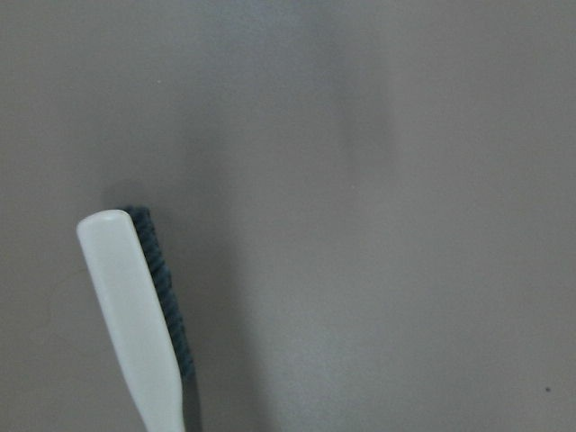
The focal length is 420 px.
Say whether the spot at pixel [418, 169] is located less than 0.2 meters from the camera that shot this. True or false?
False.
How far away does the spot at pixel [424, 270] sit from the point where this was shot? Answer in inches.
Roughly 13.2 inches.
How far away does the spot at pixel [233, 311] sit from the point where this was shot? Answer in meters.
Roughly 0.338 meters.
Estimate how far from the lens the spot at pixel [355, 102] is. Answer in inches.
Roughly 13.0 inches.
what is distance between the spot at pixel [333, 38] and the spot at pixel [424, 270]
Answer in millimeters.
Roughly 199 millimeters.
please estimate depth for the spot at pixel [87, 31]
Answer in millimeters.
Roughly 328 millimeters.
